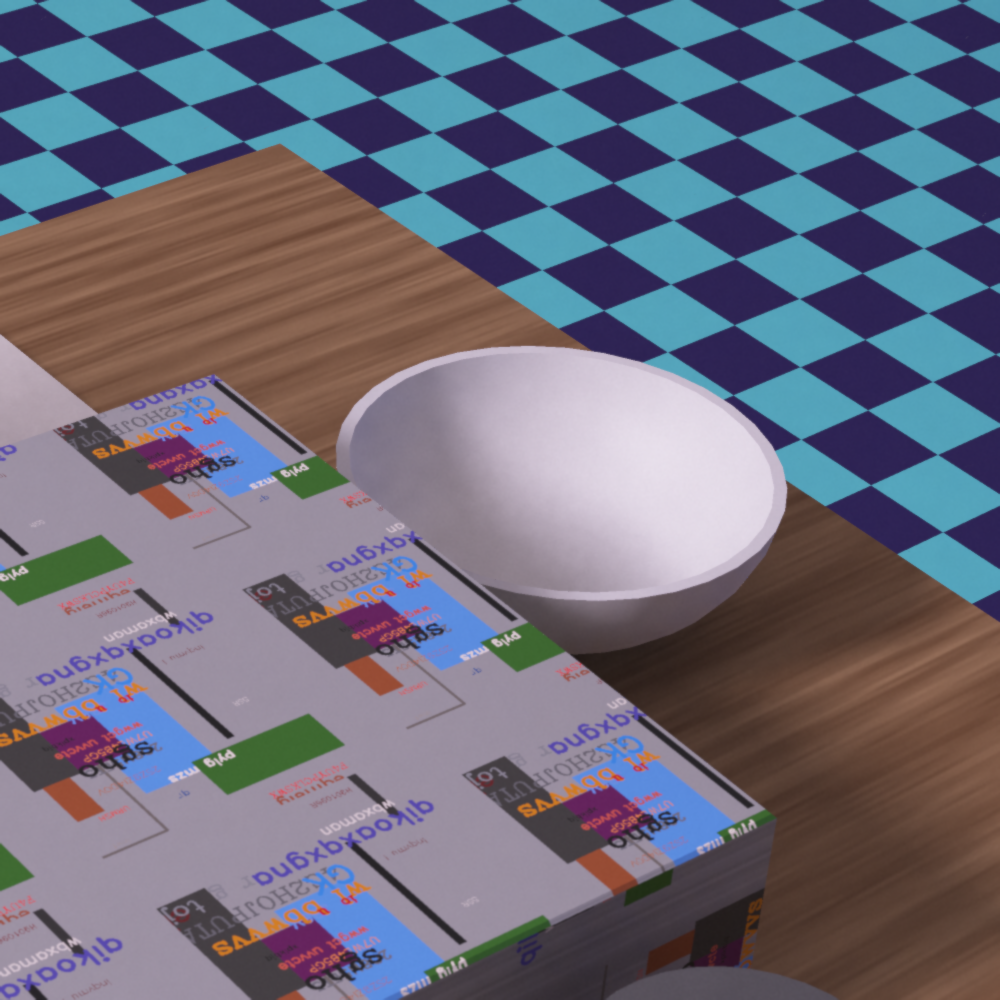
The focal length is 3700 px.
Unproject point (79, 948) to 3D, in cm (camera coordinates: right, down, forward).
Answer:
(-7.4, 7.9, 65.3)

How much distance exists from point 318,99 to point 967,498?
59.0 cm

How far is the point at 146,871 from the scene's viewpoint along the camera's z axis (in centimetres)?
67.2

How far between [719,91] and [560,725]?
190.7 cm

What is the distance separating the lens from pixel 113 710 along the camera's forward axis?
2.328ft

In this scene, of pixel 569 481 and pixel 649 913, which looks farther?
pixel 569 481

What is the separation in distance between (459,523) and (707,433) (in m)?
0.061

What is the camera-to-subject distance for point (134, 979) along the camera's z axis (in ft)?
2.124

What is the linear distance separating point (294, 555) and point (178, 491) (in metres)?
0.032

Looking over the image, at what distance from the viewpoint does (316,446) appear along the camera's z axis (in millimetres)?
889

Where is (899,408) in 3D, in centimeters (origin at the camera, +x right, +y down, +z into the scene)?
(24.5, -5.6, 226.9)

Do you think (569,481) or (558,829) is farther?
(569,481)

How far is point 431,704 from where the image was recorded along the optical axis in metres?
0.721

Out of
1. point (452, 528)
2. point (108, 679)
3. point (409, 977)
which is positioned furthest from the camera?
point (452, 528)

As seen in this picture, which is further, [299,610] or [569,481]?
[569,481]

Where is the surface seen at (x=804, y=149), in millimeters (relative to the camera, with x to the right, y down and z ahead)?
(209, -240, 2533)

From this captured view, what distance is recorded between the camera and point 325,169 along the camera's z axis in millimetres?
2448

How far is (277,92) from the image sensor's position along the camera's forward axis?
8.302 ft

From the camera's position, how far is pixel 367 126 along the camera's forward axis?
2502mm

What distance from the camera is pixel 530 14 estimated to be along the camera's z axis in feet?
8.738

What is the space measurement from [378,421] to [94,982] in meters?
0.231

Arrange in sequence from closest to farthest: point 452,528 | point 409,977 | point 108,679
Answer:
point 409,977, point 108,679, point 452,528

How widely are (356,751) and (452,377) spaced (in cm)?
17.5
